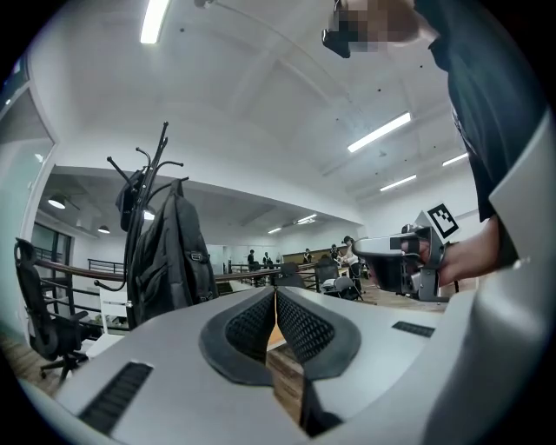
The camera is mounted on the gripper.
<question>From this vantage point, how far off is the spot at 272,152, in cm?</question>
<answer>approx. 254.9cm</answer>
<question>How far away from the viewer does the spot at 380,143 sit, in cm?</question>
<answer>approx. 244.4cm</answer>
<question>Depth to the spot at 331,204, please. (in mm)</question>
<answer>approx. 3408mm</answer>
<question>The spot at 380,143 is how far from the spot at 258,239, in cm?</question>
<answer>approx. 527.1cm</answer>
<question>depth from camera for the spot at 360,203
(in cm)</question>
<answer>approx. 496.2cm</answer>
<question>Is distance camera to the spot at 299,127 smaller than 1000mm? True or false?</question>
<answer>false</answer>
